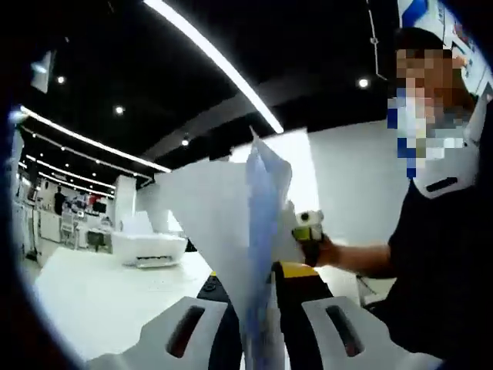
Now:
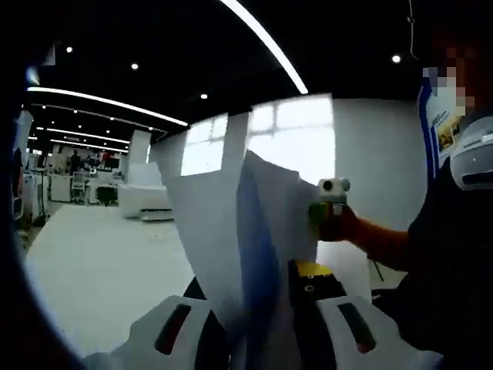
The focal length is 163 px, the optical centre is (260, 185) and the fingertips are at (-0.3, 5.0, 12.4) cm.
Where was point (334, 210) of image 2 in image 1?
[313, 234]
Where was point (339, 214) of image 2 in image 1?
[318, 239]
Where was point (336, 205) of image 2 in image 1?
[314, 230]
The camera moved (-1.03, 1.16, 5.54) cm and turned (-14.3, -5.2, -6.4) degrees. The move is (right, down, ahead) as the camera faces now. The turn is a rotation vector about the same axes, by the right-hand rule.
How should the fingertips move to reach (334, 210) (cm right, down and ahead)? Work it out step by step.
In image 1: (313, 234)
Lens distortion: too large to triangulate
Depth: about 31.0 cm
Right of the camera: about 15.3 cm
Down from the camera: about 5.1 cm
From the fingertips = (right, down, depth) - fingertips = (15.3, 5.1, 31.0) - (-0.3, 5.0, 12.4) = (15.6, 0.1, 18.6) cm
Between the fingers? no
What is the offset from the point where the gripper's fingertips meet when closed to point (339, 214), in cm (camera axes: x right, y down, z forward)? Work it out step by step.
In image 1: (318, 239)
Lens distortion: too large to triangulate
Depth: about 32.0 cm
Right of the camera: about 17.0 cm
Down from the camera: about 6.4 cm
From the fingertips = (right, down, depth) - fingertips = (17.0, 6.4, 32.0) - (-0.3, 5.0, 12.4) = (17.3, 1.4, 19.6) cm
Between the fingers? no
